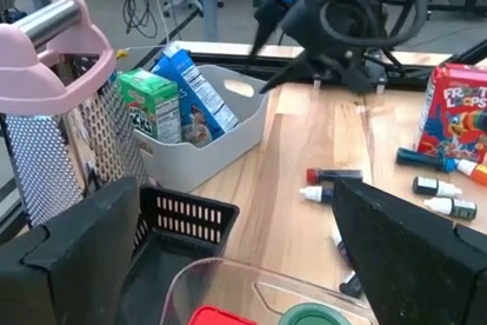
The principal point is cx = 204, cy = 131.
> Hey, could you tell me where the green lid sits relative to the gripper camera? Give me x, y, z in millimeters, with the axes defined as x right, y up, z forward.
(61, -111, 219)
